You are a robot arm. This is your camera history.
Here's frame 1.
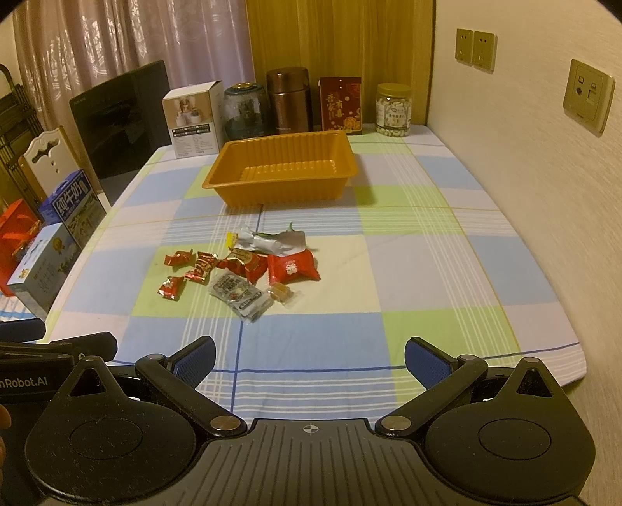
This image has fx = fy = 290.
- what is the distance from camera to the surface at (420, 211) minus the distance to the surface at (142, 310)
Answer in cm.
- 11.5 cm.
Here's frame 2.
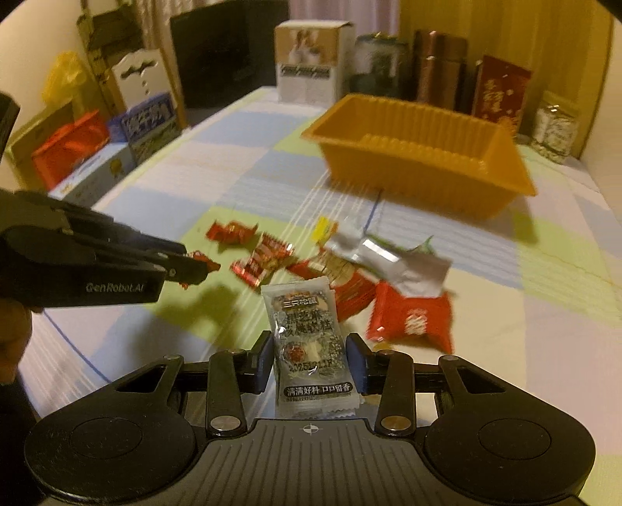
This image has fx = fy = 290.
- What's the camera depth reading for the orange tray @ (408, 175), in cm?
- 29.4 cm.
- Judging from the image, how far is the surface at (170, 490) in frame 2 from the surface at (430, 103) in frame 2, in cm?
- 62.0 cm.
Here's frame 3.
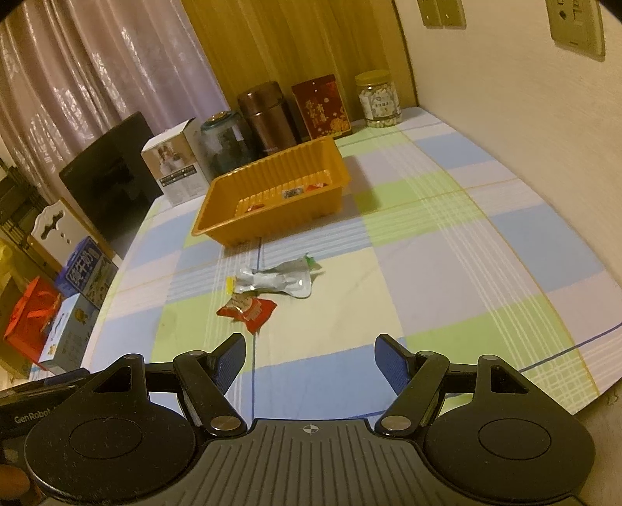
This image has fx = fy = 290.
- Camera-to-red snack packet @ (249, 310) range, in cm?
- 34.8 cm.
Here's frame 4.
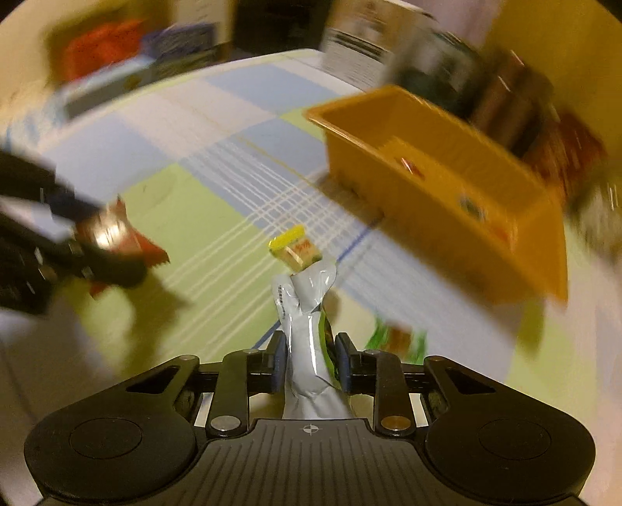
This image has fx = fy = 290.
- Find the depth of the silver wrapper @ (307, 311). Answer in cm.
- 13.2 cm.
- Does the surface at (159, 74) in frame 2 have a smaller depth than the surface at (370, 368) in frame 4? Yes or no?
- No.
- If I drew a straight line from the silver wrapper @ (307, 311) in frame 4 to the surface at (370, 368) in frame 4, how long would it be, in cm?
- 4.8 cm.
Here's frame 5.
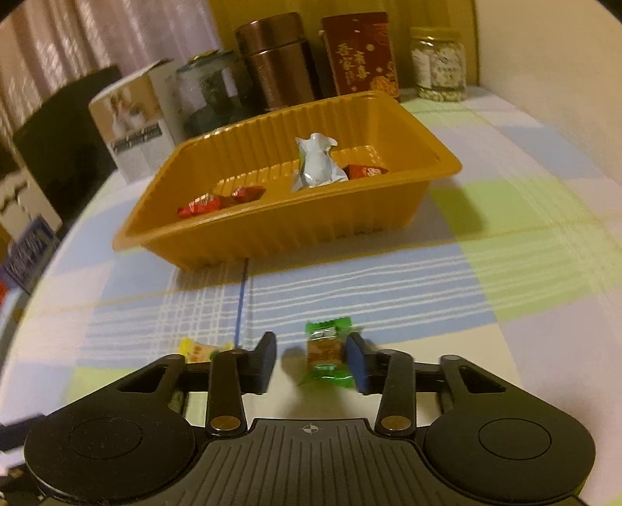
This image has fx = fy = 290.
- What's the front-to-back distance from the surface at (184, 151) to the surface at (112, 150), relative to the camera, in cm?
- 7.2 cm.
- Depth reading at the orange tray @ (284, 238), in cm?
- 22.0 cm.
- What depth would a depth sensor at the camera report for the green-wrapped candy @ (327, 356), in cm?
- 14.9 cm.
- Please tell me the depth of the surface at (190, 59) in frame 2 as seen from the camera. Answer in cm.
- 70.4 cm.
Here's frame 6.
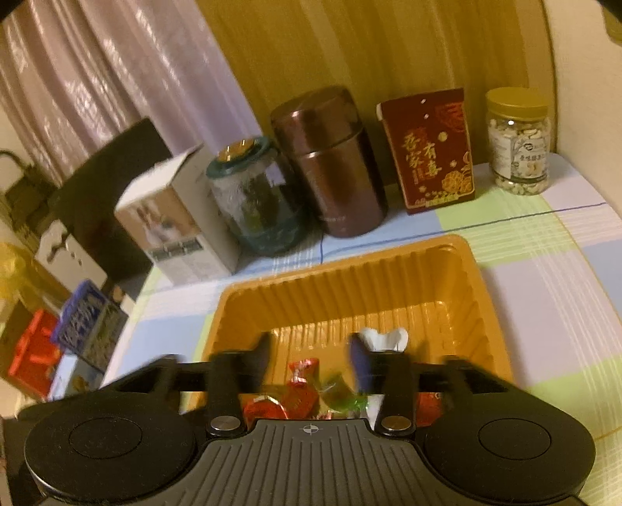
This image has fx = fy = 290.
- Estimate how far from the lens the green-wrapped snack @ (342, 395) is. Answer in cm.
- 24.3 cm.
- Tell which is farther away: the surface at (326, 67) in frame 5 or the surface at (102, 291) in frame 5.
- The surface at (326, 67) in frame 5.
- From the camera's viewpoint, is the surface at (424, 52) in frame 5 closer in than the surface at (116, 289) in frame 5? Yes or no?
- No.
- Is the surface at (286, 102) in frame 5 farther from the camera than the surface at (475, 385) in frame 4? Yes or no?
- Yes.
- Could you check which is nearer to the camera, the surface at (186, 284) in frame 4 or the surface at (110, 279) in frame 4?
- The surface at (110, 279) in frame 4.
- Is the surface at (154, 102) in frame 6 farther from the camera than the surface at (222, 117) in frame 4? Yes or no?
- Yes.
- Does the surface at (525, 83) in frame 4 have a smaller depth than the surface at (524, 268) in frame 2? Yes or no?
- No.
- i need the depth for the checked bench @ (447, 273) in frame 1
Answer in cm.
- 38.0 cm.
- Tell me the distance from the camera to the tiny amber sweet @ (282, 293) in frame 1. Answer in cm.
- 36.3 cm.
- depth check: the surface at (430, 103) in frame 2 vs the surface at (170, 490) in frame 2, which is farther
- The surface at (430, 103) in frame 2.
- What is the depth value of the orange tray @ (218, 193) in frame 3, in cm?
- 56.2 cm.
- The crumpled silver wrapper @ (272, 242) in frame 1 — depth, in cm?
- 41.2 cm.
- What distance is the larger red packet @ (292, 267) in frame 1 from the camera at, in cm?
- 37.6 cm.
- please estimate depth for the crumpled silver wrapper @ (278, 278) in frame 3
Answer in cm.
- 37.2 cm.
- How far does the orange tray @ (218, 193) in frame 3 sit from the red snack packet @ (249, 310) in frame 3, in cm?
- 31.8 cm.
